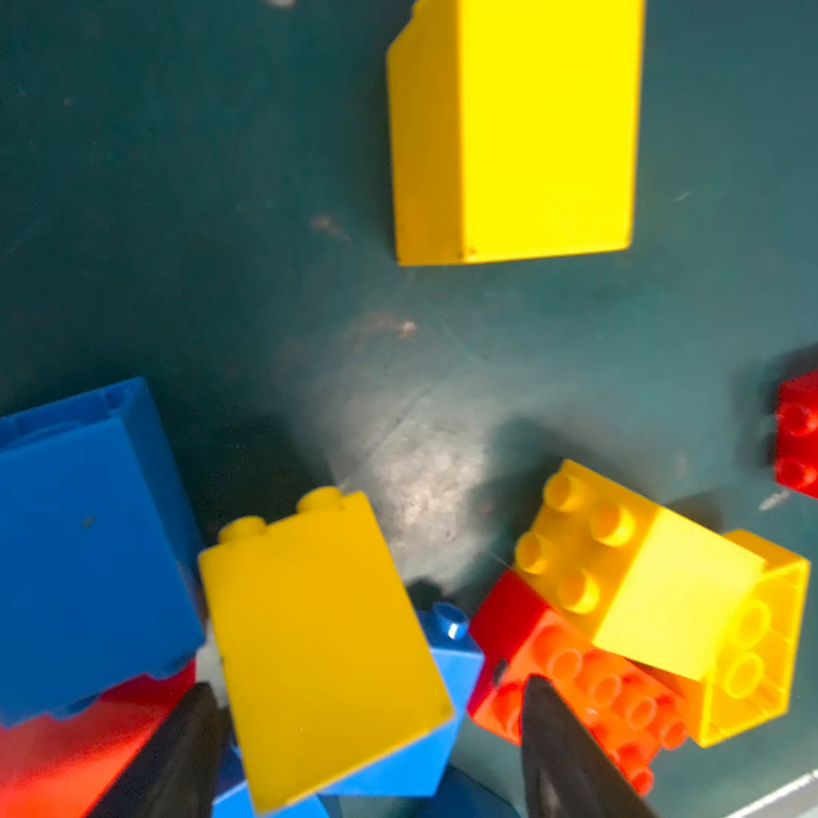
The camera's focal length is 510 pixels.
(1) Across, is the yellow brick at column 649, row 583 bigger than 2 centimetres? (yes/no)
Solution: yes
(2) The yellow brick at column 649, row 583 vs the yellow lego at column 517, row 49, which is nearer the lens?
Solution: the yellow lego
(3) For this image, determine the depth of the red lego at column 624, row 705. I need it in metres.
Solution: 0.134 metres
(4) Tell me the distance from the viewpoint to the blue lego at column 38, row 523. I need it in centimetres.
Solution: 7.4 centimetres
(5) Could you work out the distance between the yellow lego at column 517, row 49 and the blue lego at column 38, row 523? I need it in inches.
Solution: 3.9 inches
